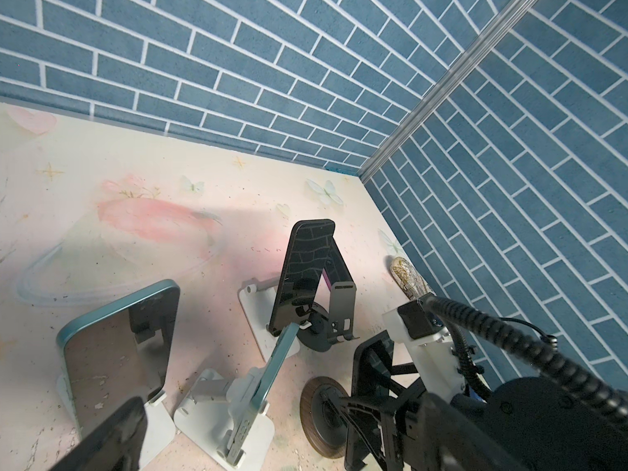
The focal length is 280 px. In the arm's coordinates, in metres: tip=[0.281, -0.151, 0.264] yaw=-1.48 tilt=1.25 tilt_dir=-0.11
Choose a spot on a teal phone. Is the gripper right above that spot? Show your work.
Teal phone: at (119, 348)
Spot straight below the gripper: below the image
Offset right in the image ≈ -0.053 m
Offset up in the image ≈ 0.051 m
Image right, in the arm's axes = (cos(yaw), sin(yaw)) = (cos(-1.48), sin(-1.48)) = (0.091, -0.996)
Image up, in the arm's axes = (-sin(yaw), cos(yaw)) = (0.996, 0.091)
Move = offset right * image right + offset up * image up = -0.053 * (0.091, -0.996) + 0.051 * (0.996, 0.091) = (0.046, 0.057) m
New position = tip + move = (0.281, -0.151) + (0.046, 0.057) = (0.327, -0.094) m
Length of the move = sqrt(0.046^2 + 0.057^2) = 0.073 m
Lined up (within 0.02 m)? 0.073 >= 0.02, so no
